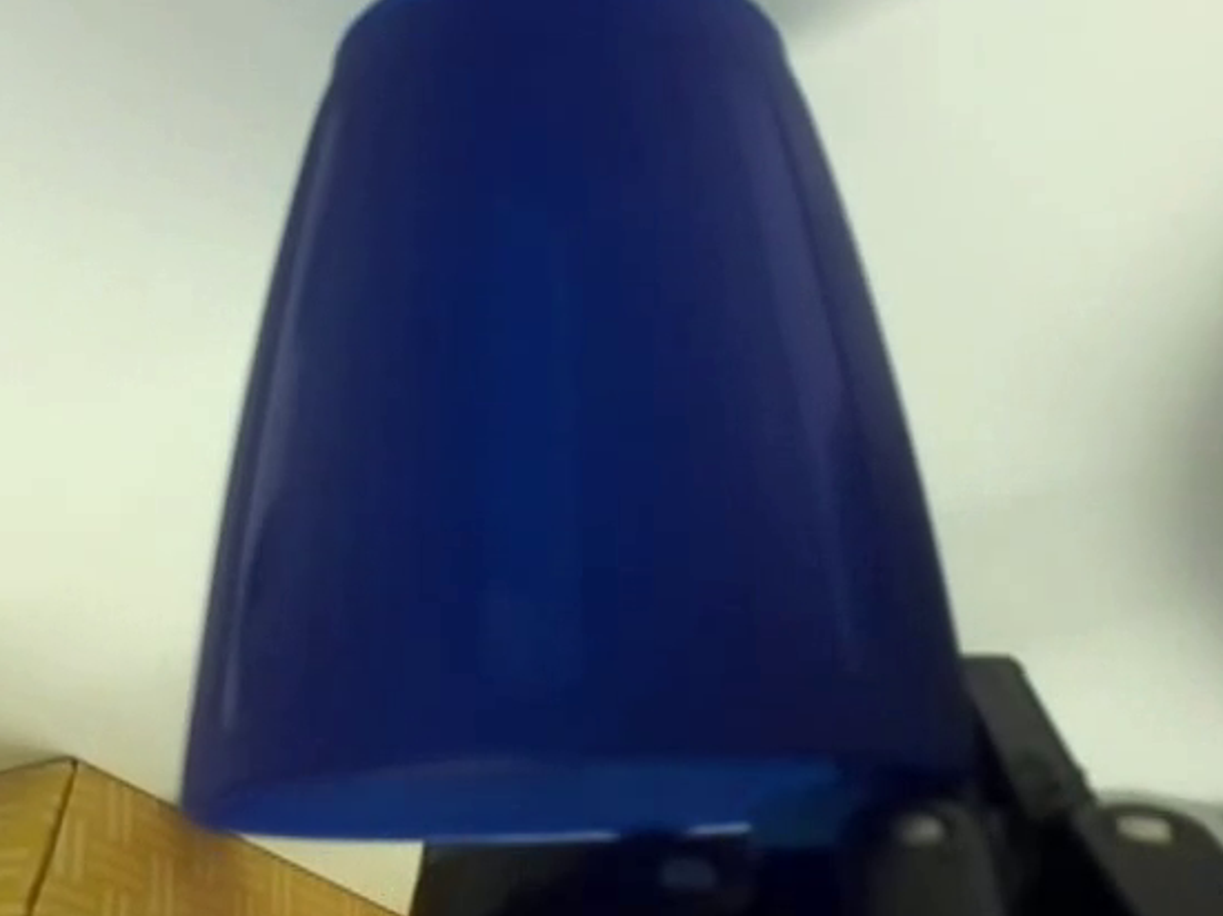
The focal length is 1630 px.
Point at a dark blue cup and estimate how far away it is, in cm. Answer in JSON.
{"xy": [583, 623], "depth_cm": 12.9}
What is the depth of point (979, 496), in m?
0.282
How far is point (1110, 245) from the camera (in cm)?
22.4
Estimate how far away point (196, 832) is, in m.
0.442
